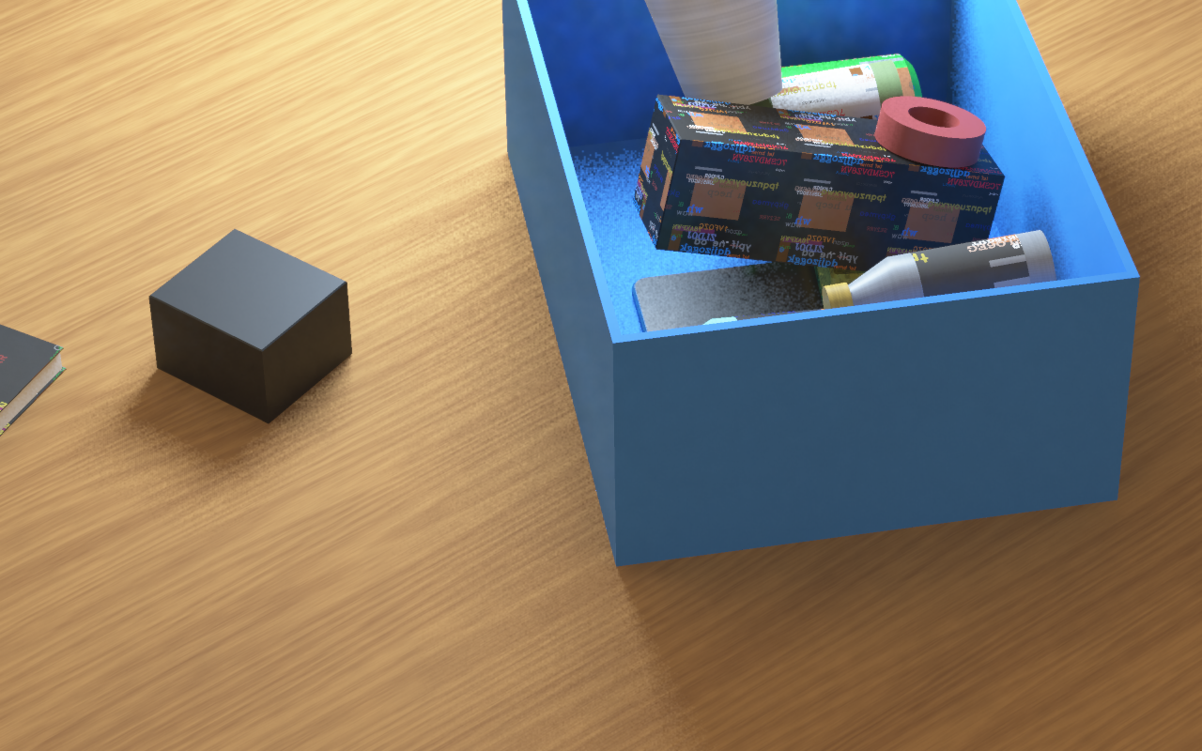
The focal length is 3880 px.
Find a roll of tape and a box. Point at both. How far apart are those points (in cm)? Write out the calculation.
Roll of tape: pixel (930, 131), depth ≈ 231.3 cm
Box: pixel (251, 325), depth ≈ 232.5 cm
Offset in the image plane ≈ 42.2 cm
Depth offset = 232.5 - 231.3 = 1.2 cm
Distance = √(offset in the image plane² + depth offset²) = √(42.2² + 1.2²) = 42.2 cm
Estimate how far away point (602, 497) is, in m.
2.271
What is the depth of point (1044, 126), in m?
2.321
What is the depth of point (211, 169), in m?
2.536
